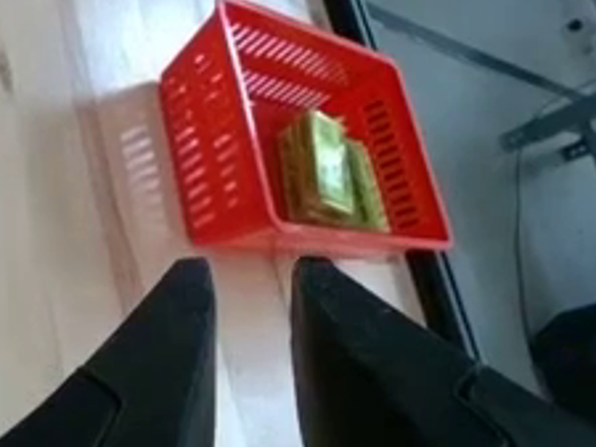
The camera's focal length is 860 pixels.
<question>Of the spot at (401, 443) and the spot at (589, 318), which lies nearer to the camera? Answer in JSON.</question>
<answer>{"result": "spot at (401, 443)"}</answer>
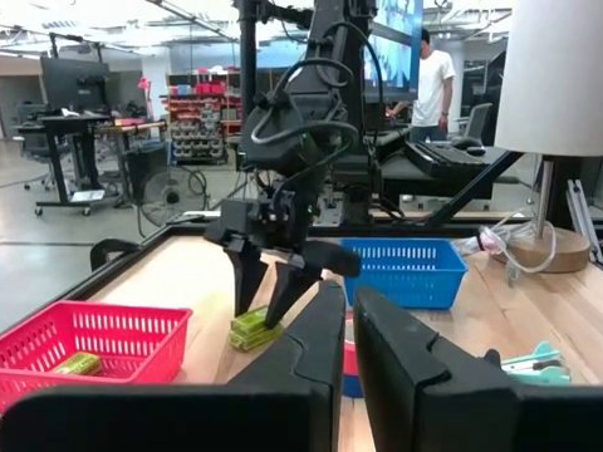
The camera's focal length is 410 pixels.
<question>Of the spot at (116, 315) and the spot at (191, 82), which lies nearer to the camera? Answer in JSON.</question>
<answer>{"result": "spot at (116, 315)"}</answer>
